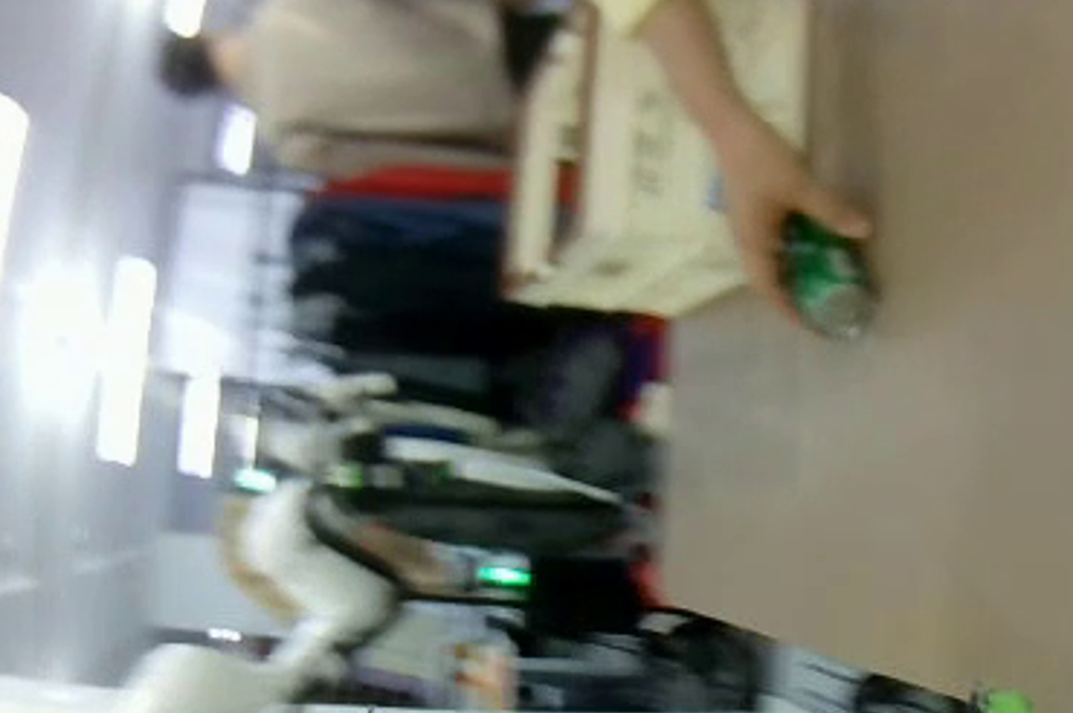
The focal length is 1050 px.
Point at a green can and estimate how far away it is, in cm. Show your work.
Pixel: (825, 268)
Edges: (829, 230), (829, 334)
Size in the image = 334 - 230 = 104 px
Physical size ≈ 7.8 cm
Distance from the camera = focal length * physical size / size in the image = 1050 * 7.8 / 104 = 78.8 cm
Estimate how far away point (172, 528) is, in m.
4.530
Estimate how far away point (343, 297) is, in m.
2.056
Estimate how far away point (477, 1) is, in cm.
265.1
